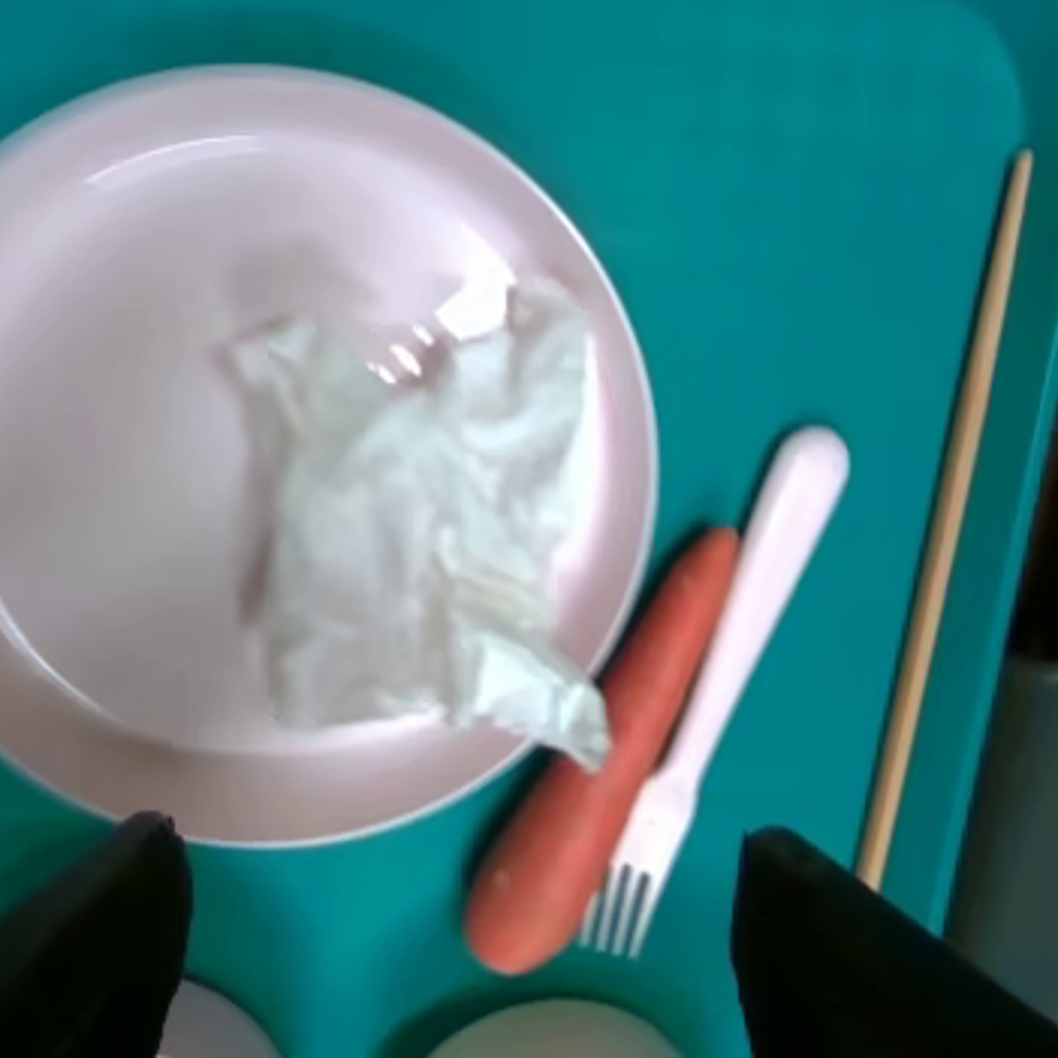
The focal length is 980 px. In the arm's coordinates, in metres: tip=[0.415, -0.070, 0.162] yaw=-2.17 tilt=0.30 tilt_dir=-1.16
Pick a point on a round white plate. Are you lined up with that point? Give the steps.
Round white plate: at (230, 197)
Going straight down, the gripper lands at: (360, 530)
Offset right in the picture ~ -0.029 m
Offset up in the picture ~ 0.080 m
Picture right, in the arm's axes = (cos(yaw), sin(yaw)) = (cos(-2.17), sin(-2.17)) = (-0.564, -0.826)
Picture up, in the arm's axes = (-sin(yaw), cos(yaw)) = (0.826, -0.564)
Move = offset right * picture right + offset up * picture up = -0.029 * (-0.564, -0.826) + 0.080 * (0.826, -0.564) = (0.082, -0.021) m
Target = tip + move = (0.415, -0.070) + (0.082, -0.021) = (0.497, -0.091) m
Distance to move = sqrt(0.082**2 + (-0.021)**2) = 0.085 m
Lined up (within 0.02 m)? 0.085 >= 0.02, so no
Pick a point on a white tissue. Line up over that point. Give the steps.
White tissue: at (432, 468)
Going straight down, the gripper lands at: (360, 530)
Offset right in the picture ~ 0.018 m
Offset up in the picture ~ 0.016 m
Picture right, in the arm's axes = (cos(yaw), sin(yaw)) = (cos(-2.17), sin(-2.17)) = (-0.564, -0.826)
Picture up, in the arm's axes = (-sin(yaw), cos(yaw)) = (0.826, -0.564)
Move = offset right * picture right + offset up * picture up = 0.018 * (-0.564, -0.826) + 0.016 * (0.826, -0.564) = (0.003, -0.024) m
Target = tip + move = (0.415, -0.070) + (0.003, -0.024) = (0.418, -0.094) m
Distance to move = sqrt(0.003**2 + (-0.024)**2) = 0.024 m
Lined up already (within 0.02 m)? 0.024 >= 0.02, so no
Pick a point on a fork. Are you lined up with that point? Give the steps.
Fork: at (806, 480)
Going straight down, the gripper lands at: (360, 530)
Offset right in the picture ~ 0.119 m
Offset up in the picture ~ 0.011 m
Picture right, in the arm's axes = (cos(yaw), sin(yaw)) = (cos(-2.17), sin(-2.17)) = (-0.564, -0.826)
Picture up, in the arm's axes = (-sin(yaw), cos(yaw)) = (0.826, -0.564)
Move = offset right * picture right + offset up * picture up = 0.119 * (-0.564, -0.826) + 0.011 * (0.826, -0.564) = (-0.058, -0.104) m
Target = tip + move = (0.415, -0.070) + (-0.058, -0.104) = (0.357, -0.174) m
Distance to move = sqrt((-0.058)**2 + (-0.104)**2) = 0.119 m
Lined up (within 0.02 m)? 0.119 >= 0.02, so no
